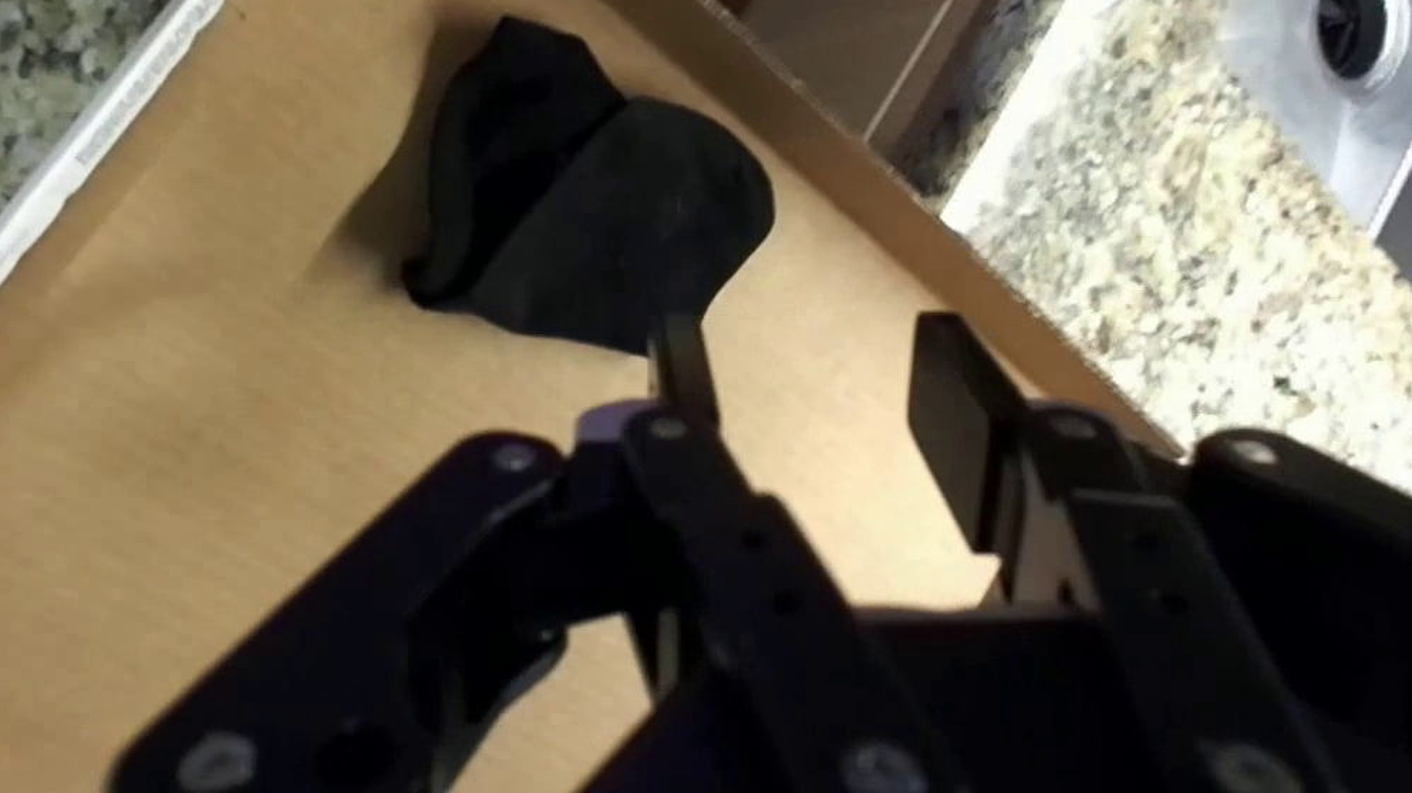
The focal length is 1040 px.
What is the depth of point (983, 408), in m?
0.138
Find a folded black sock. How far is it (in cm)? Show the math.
Position in the image: (626, 211)
Opposite edges: (428, 150), (760, 243)
Span in pixels = √((760 - 428)² + (243 - 150)²) = 345 px
Physical span ≈ 12.0 cm
Distance = focal length × physical span / span in pixels = 1040 × 12.0 / 345 = 36.2 cm
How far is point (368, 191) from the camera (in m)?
0.327
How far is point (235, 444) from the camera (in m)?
0.316
